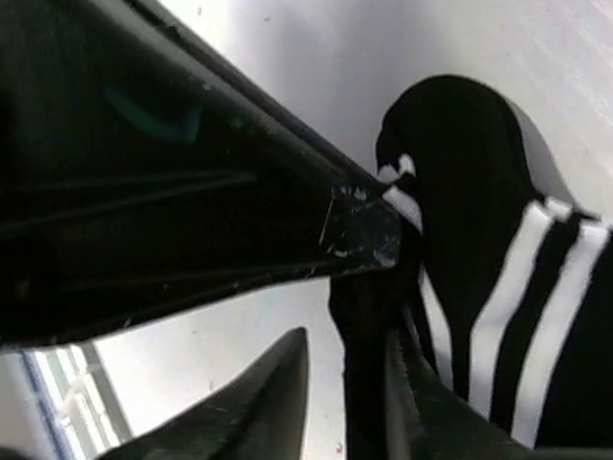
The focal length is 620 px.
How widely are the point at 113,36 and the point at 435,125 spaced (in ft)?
0.21

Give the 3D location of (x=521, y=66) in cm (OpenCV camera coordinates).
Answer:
(4.3, -3.2, 12.0)

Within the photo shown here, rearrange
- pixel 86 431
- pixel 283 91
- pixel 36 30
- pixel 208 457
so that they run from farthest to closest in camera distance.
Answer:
pixel 86 431 → pixel 283 91 → pixel 36 30 → pixel 208 457

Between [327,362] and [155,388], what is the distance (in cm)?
11.0

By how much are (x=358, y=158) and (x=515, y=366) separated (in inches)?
2.56

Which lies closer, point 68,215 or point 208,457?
point 208,457

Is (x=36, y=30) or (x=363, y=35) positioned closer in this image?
(x=36, y=30)

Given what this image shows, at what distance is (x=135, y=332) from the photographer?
10.39 inches

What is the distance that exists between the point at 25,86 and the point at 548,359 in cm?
10.5

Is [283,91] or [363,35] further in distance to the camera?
[283,91]

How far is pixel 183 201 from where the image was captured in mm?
118

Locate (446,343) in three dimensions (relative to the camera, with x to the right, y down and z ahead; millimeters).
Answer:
(31, 25, 134)

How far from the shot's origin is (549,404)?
11.6cm

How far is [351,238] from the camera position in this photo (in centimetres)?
13.0

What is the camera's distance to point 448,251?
13.0 centimetres

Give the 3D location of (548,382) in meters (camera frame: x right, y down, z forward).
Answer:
(0.048, 0.030, 0.116)

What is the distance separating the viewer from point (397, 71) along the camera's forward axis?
0.473 feet

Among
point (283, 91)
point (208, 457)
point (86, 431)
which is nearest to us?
point (208, 457)

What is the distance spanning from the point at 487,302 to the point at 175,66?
0.07m

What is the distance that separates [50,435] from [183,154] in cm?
28.7

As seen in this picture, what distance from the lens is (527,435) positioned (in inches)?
4.75

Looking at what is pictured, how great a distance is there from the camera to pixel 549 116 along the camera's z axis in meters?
0.12

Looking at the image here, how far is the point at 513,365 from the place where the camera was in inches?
4.76
